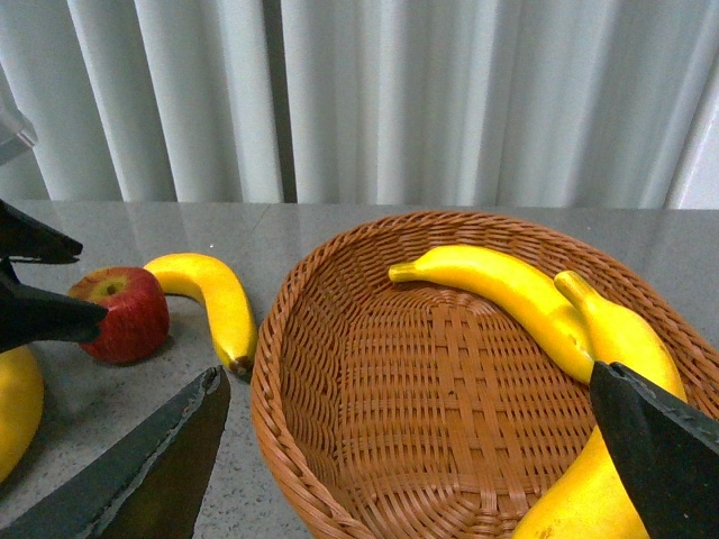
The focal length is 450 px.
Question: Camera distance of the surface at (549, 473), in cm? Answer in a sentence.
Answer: The distance between the lens and the surface at (549, 473) is 24.1 centimeters.

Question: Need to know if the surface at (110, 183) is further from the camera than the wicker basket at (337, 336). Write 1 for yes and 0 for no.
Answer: 1

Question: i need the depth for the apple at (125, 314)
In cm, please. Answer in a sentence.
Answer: Along the camera's viewing axis, the apple at (125, 314) is 31.4 centimeters out.

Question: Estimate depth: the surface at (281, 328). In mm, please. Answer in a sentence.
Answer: The surface at (281, 328) is at a depth of 273 millimeters.

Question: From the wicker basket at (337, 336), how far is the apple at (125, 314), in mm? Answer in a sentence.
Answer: The direct distance between the wicker basket at (337, 336) and the apple at (125, 314) works out to 152 millimeters.

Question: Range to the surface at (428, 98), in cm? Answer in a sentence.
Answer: The surface at (428, 98) has a depth from the camera of 58.1 centimeters.

